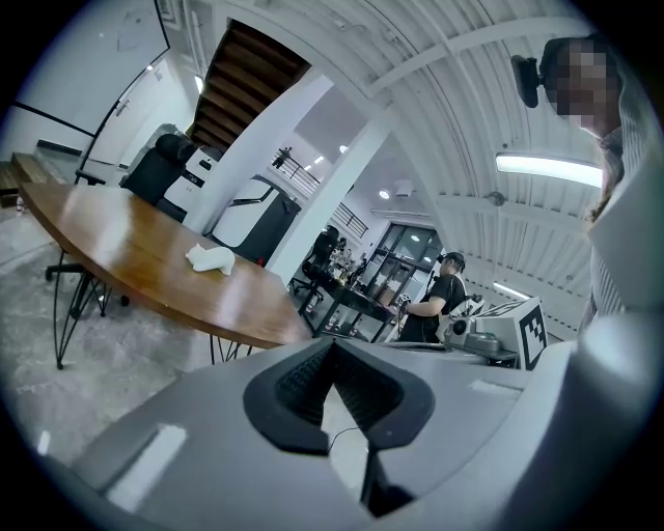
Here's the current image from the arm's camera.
[request] Tell me the distance from the viewpoint to point (336, 304). (in meters) Number only.
[reply] 1.40
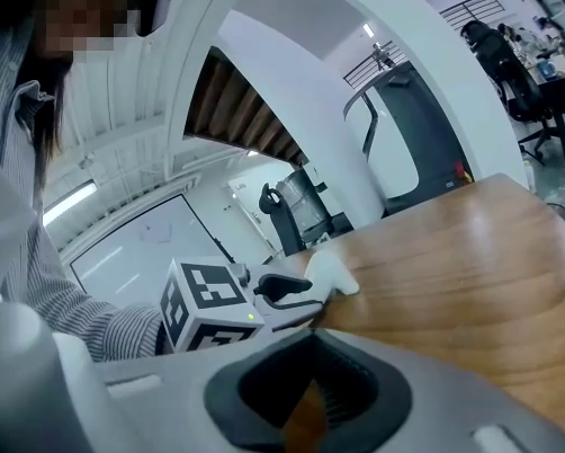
[request] Tell me the distance from the viewpoint to point (269, 192). (in meters) Number only.
[reply] 1.12
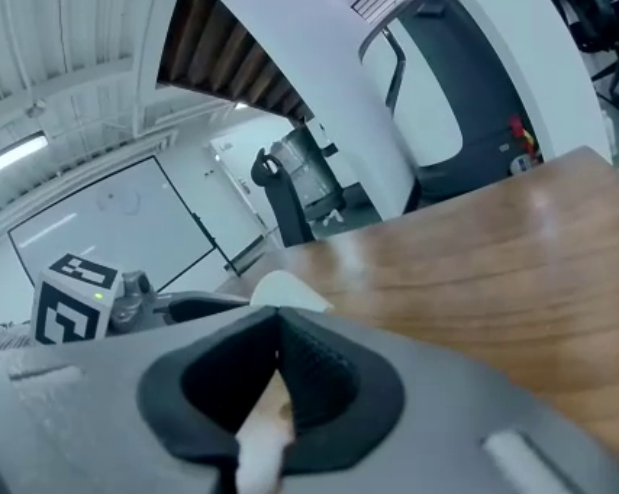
[request] Tell me the distance from the viewpoint to point (92, 61). (in meters) Number only.
[reply] 0.92
